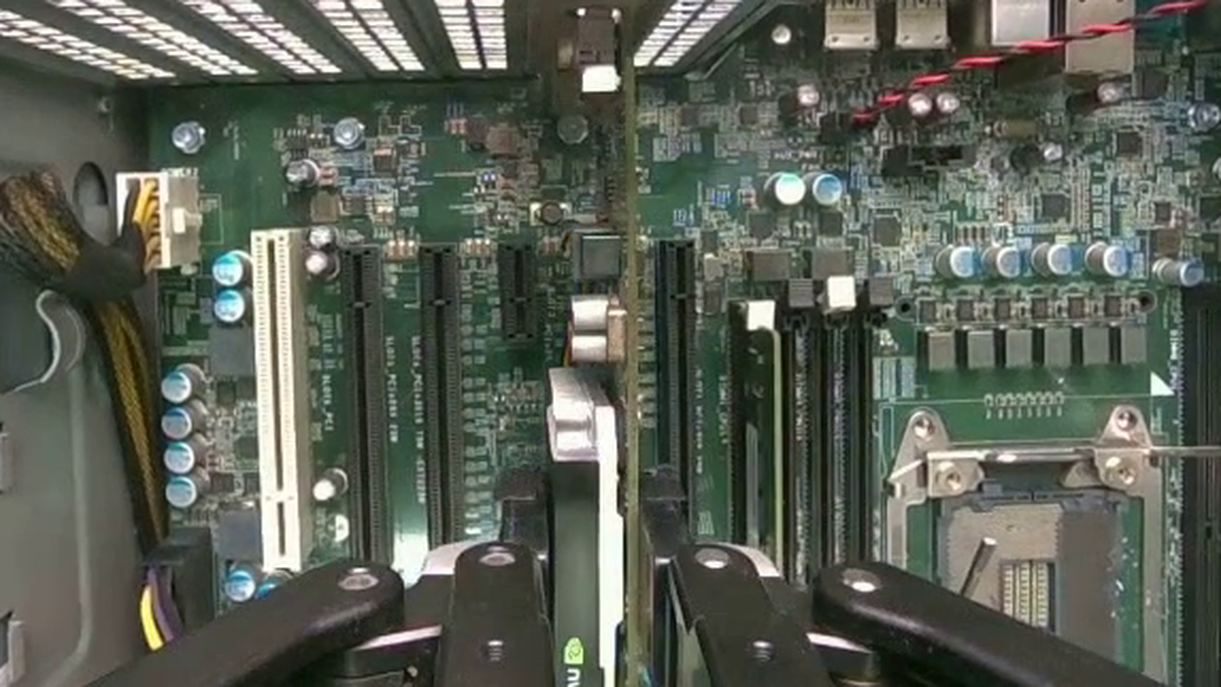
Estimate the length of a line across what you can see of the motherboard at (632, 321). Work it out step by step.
True span ≈ 27.4 cm
Edges: (159, 297), (1182, 351)
Apparent span = √((1182 - 159)² + (351 - 297)²) = 1024 px
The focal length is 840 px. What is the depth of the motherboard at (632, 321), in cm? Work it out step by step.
Distance = focal length · true span / apparent span = 840 · 27.4 / 1024 = 22.5 cm
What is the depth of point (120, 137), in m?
0.211
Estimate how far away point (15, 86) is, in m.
0.170
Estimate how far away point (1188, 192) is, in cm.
22.3
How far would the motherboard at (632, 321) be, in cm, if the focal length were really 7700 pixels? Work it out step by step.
Distance = focal length · true span / apparent span = 7700 · 27.4 / 1024 = 206.0 cm
